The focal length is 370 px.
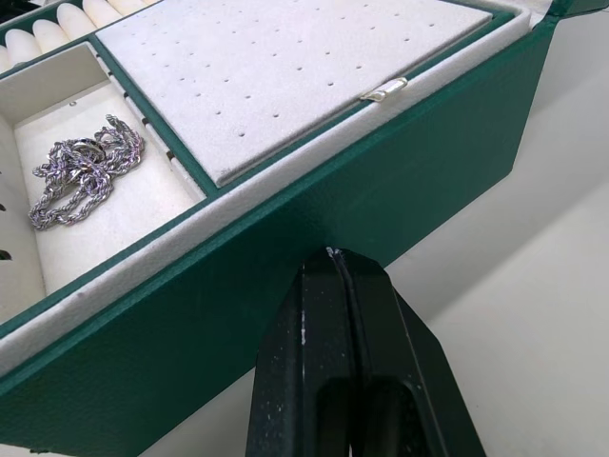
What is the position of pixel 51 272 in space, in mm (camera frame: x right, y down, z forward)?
(-90, 15, 133)

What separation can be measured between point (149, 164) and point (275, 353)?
12.0 cm

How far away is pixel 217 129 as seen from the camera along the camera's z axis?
99mm

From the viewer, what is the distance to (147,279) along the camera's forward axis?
0.07 metres

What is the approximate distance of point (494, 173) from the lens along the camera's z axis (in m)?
0.13

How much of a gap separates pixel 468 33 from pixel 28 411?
0.442 ft

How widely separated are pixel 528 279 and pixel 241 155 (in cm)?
9.1

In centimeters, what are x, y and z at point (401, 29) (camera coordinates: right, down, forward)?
(2.8, -5.7, 10.7)

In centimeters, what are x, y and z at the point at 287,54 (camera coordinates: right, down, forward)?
(-0.5, -5.4, 11.5)

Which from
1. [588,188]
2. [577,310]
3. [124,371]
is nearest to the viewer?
[124,371]

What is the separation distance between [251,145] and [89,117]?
0.13 metres

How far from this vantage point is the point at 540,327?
10.3 centimetres

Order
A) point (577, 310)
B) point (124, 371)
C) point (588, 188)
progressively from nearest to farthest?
point (124, 371) → point (577, 310) → point (588, 188)

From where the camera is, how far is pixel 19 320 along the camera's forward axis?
2.68 inches

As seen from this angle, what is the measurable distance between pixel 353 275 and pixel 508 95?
7.1 centimetres

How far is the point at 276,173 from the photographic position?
78 mm

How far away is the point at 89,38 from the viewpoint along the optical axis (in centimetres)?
16.4

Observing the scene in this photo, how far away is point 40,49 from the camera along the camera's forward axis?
0.19 m

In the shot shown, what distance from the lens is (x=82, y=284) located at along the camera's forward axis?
0.07 metres

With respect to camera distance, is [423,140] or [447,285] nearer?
[423,140]

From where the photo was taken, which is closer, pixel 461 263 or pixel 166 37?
pixel 461 263

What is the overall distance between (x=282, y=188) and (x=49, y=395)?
2.44 inches
